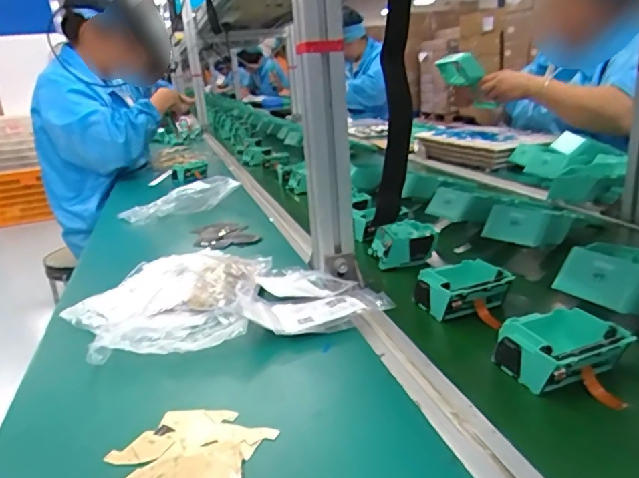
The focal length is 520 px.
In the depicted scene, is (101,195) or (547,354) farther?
(101,195)

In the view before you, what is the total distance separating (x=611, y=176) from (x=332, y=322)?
0.550m

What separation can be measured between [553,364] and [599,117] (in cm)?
88.5

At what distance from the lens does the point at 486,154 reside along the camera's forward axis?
3.610ft

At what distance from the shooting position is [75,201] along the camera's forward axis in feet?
4.598

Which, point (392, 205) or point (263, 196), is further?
point (263, 196)

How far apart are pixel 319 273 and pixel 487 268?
0.587 feet

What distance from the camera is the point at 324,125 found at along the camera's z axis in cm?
53.9

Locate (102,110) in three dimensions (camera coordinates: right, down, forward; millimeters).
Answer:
(-568, -337, 1355)

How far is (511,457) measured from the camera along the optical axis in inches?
12.68

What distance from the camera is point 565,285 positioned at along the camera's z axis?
0.496 m

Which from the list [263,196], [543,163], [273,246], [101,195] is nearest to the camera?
[273,246]

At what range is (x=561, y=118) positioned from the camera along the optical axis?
1170mm

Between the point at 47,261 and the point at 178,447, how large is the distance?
1449mm

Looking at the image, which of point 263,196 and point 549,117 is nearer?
point 263,196

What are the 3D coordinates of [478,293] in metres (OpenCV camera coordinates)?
(0.152, 0.052, 0.493)

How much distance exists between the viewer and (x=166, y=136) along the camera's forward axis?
2.044m

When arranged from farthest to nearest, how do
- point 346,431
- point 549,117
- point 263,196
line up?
point 549,117
point 263,196
point 346,431

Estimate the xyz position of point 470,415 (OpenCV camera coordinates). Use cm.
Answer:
(10.6, 12.4, 36.3)

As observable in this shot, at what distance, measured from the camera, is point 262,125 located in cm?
213.1

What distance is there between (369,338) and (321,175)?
7.37 inches

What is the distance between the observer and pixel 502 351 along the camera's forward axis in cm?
41.6

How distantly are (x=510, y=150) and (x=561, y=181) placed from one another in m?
0.179
